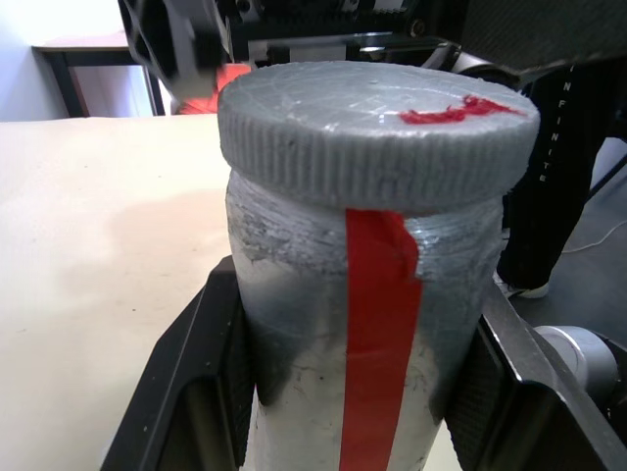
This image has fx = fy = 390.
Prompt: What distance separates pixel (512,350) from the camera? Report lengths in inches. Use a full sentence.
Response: Along the camera's viewing axis, pixel (512,350) is 2.4 inches out.

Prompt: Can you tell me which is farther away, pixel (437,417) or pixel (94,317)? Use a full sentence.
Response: As for pixel (437,417) and pixel (94,317), the farther away is pixel (94,317).

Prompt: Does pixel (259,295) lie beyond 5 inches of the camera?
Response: Nope

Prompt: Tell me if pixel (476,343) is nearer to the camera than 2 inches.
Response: Nope

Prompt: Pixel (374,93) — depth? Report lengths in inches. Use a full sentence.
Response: The camera sees pixel (374,93) at a depth of 2.5 inches.

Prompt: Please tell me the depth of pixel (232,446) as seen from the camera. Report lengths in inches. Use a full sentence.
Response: The range from the camera to pixel (232,446) is 2.6 inches.

